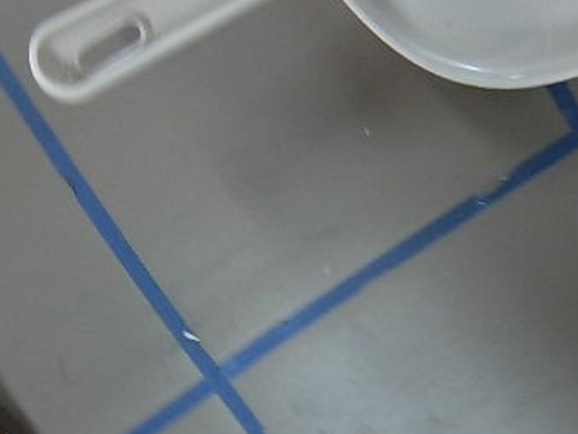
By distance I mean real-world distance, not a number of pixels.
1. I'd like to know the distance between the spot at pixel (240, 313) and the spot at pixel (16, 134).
I'd say 152 mm.
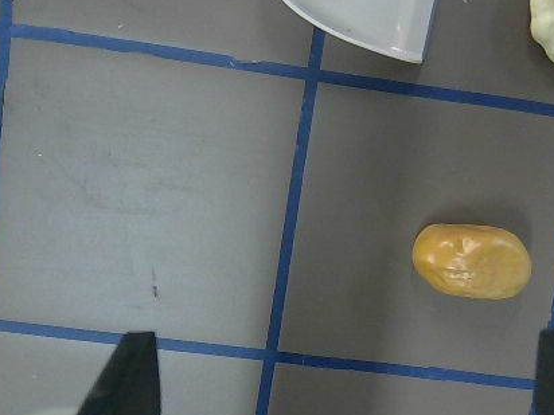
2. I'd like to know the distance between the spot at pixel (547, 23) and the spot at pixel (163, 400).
I'd say 431 mm.
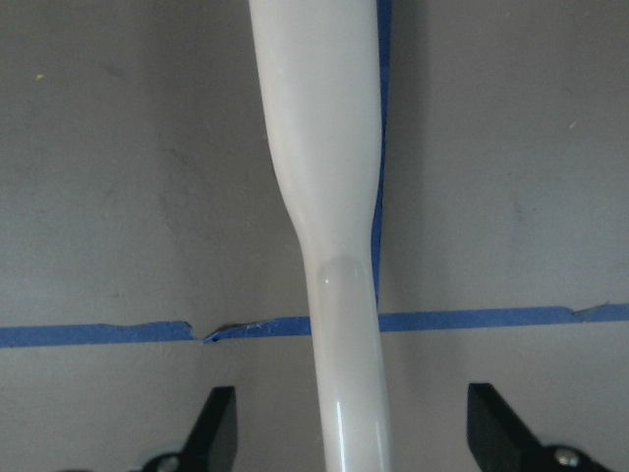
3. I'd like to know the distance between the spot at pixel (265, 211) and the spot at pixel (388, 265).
I'd say 63 mm.
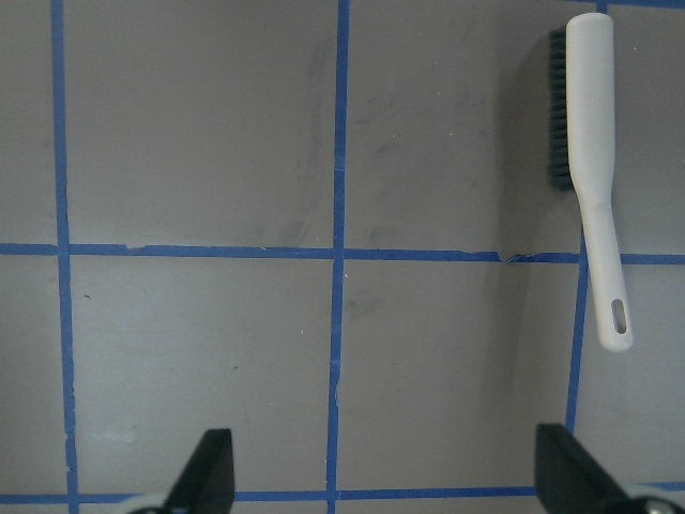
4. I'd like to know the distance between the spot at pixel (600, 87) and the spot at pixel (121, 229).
I'd say 423 mm.
